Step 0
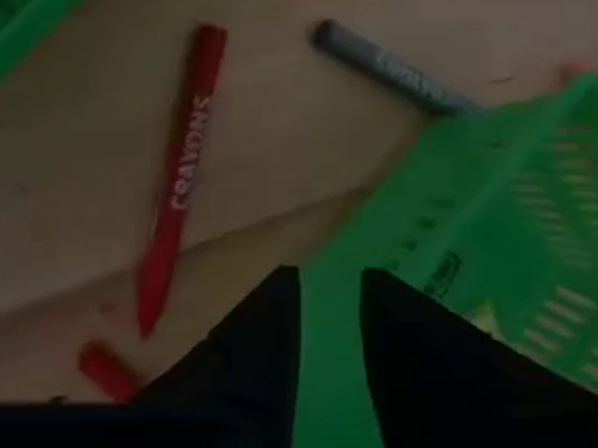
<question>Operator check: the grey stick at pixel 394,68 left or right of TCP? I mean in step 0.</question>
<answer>right</answer>
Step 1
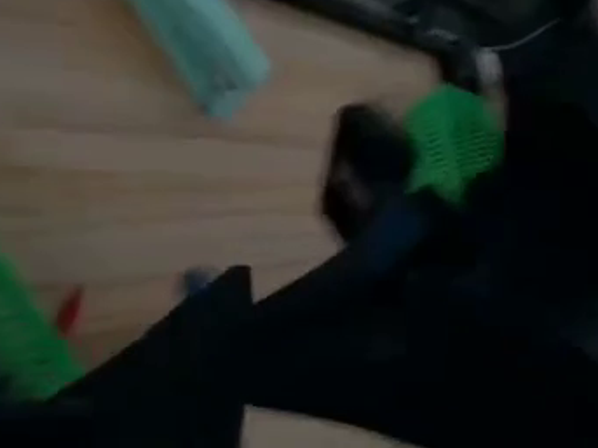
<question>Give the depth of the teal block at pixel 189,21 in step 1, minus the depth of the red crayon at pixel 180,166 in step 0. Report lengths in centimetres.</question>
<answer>20.9 cm</answer>
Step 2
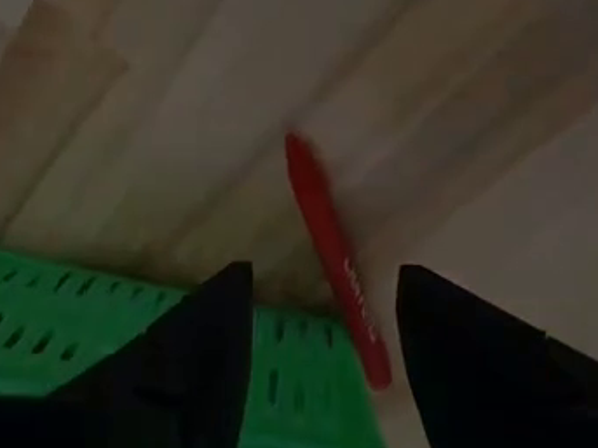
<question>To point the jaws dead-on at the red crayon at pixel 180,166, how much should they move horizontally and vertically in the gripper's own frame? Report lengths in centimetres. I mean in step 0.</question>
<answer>left: 3.9 cm, up: 1.0 cm</answer>
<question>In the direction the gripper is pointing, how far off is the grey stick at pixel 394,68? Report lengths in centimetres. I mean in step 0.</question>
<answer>8.3 cm</answer>
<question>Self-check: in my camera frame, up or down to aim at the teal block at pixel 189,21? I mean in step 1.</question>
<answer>up</answer>
